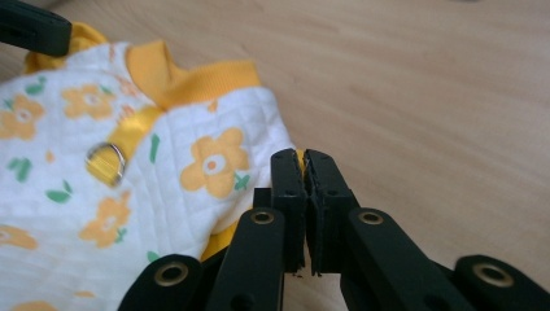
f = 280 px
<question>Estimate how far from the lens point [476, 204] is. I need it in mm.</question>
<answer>130 mm</answer>
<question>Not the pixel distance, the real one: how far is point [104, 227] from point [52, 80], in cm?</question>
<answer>10.0 cm</answer>
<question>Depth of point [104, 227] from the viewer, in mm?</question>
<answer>132 mm</answer>
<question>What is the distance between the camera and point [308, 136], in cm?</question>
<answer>16.2 cm</answer>
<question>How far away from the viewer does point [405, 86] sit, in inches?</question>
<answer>6.9 in</answer>
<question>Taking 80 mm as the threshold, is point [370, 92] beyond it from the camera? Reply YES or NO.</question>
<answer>YES</answer>
